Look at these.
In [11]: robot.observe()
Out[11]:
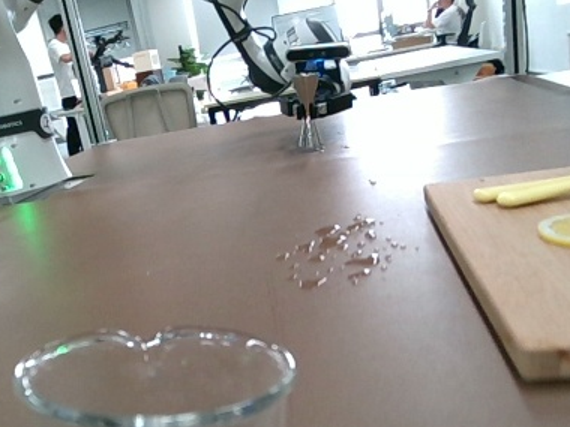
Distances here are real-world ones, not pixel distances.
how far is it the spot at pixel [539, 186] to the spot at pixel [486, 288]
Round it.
18 centimetres
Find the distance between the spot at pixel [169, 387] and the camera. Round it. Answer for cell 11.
15 centimetres
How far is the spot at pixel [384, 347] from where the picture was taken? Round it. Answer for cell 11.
33 centimetres
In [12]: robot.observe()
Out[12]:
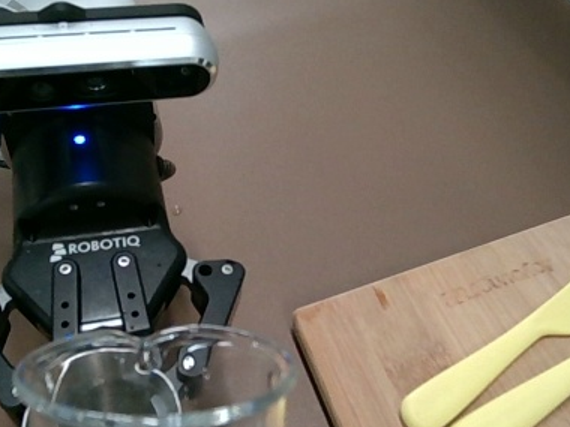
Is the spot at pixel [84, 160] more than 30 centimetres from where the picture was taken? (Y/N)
N
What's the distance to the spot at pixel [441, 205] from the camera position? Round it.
41 centimetres
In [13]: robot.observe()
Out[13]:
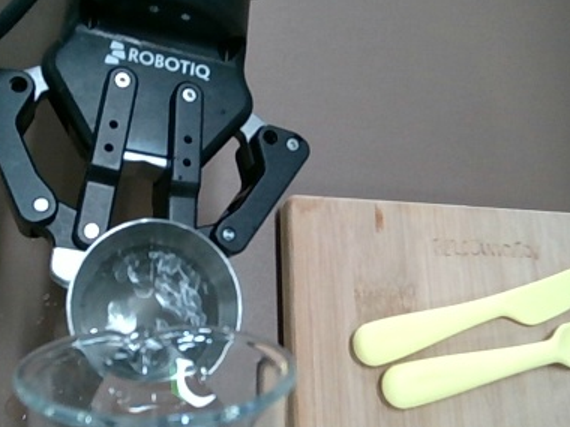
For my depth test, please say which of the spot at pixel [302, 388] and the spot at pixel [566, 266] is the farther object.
The spot at pixel [566, 266]
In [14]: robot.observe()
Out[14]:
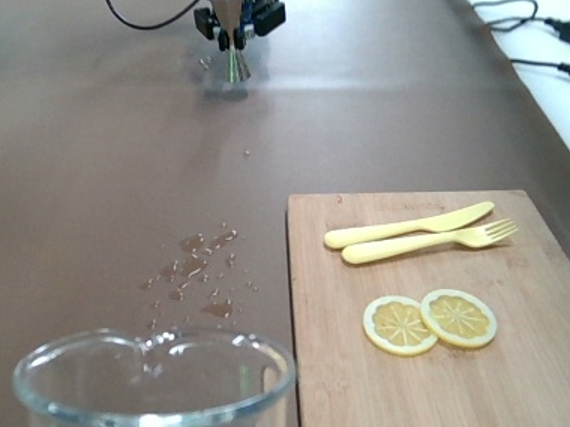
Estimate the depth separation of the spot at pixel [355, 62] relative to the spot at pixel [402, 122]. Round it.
16 centimetres
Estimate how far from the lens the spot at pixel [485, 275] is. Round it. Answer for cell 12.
35 centimetres
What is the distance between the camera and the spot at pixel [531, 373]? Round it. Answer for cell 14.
43 centimetres
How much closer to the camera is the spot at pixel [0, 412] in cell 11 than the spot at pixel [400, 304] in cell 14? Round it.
16 centimetres
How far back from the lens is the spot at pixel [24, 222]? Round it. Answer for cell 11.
80 centimetres
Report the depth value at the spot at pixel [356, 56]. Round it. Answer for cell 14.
94 centimetres
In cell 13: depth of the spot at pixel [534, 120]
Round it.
41 centimetres
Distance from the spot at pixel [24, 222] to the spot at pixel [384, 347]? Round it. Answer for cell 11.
64 centimetres
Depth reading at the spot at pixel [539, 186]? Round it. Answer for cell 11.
49 centimetres
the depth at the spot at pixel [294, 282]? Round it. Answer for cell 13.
31 centimetres
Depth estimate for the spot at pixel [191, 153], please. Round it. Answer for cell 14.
70 centimetres
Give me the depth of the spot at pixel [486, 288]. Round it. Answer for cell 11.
34 centimetres
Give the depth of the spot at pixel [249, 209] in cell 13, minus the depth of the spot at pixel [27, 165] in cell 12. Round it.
-3 centimetres
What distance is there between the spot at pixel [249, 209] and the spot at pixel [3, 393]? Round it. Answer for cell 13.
16 centimetres
